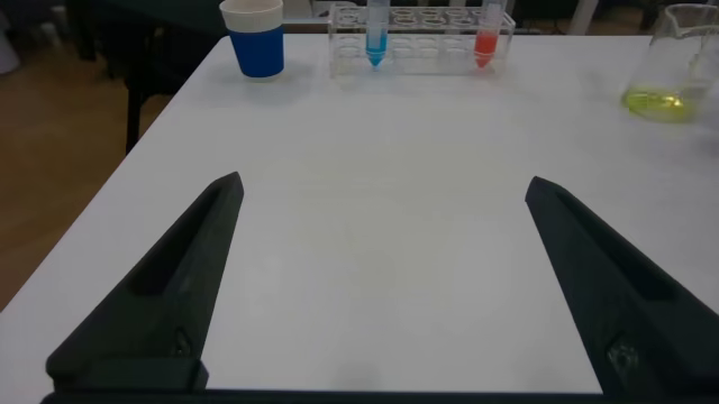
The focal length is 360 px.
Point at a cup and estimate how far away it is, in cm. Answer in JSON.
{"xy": [263, 62], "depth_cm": 47.4}
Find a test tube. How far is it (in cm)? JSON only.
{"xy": [378, 35], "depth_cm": 46.7}
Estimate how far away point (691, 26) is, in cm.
37.1
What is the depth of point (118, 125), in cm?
176.9
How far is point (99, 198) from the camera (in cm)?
32.8
